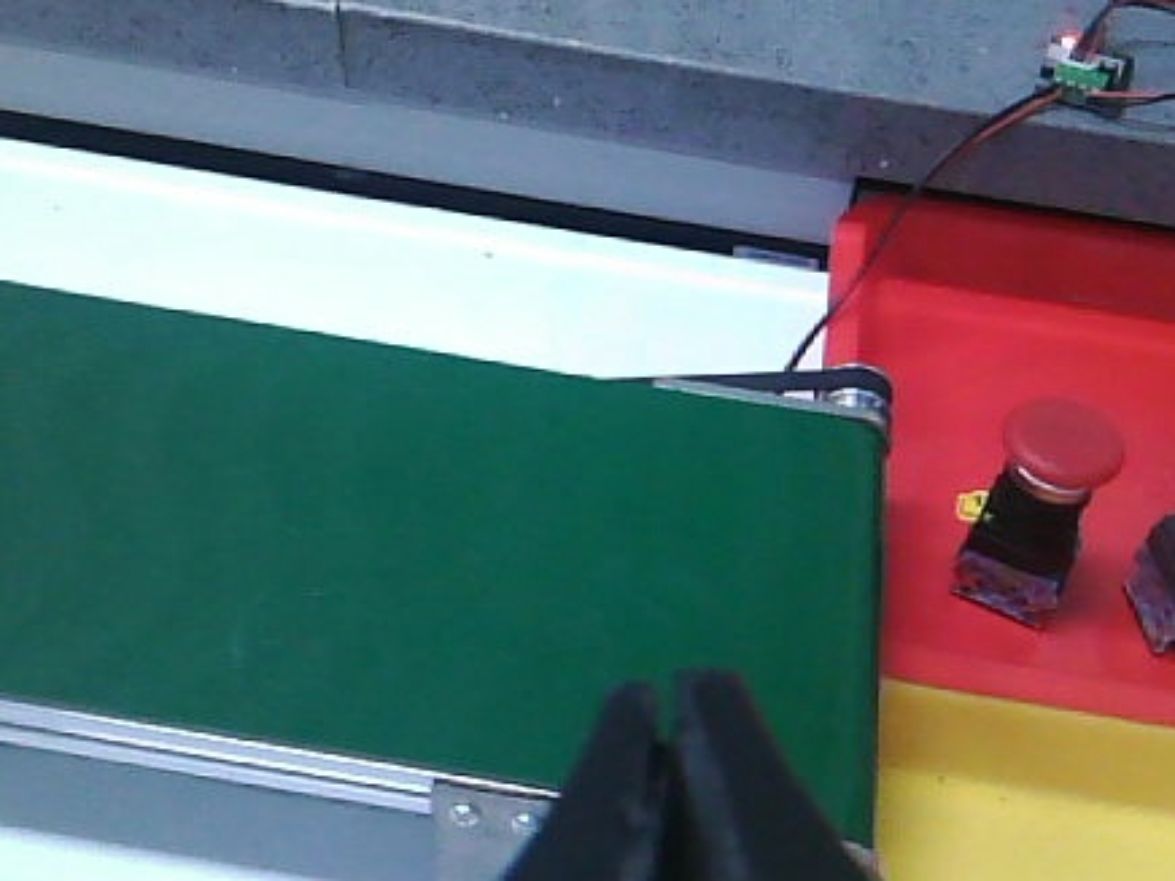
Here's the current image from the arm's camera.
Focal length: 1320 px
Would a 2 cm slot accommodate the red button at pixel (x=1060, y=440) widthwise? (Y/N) N
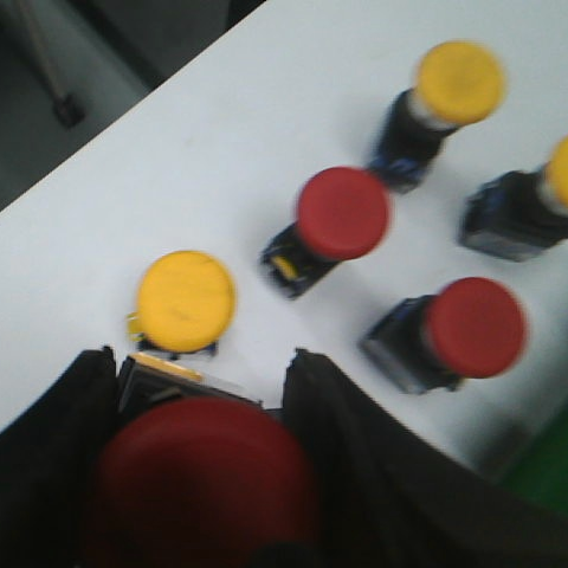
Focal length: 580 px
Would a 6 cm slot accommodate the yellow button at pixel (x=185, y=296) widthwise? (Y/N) Y
